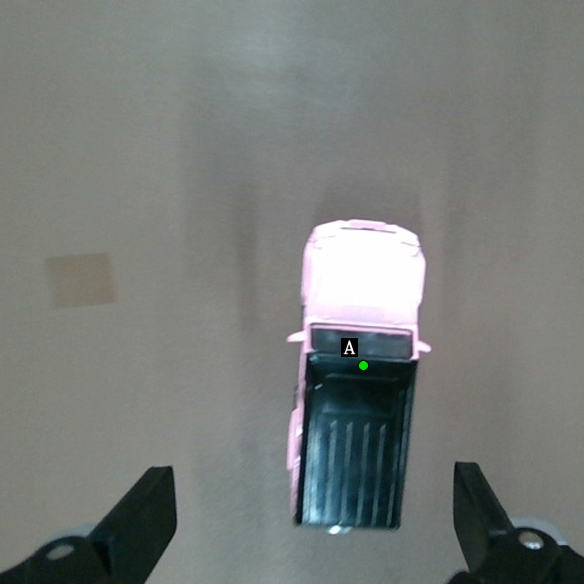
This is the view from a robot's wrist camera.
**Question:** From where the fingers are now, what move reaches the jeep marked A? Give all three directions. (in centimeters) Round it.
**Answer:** right 2 cm, up 3 cm and forward 2 cm

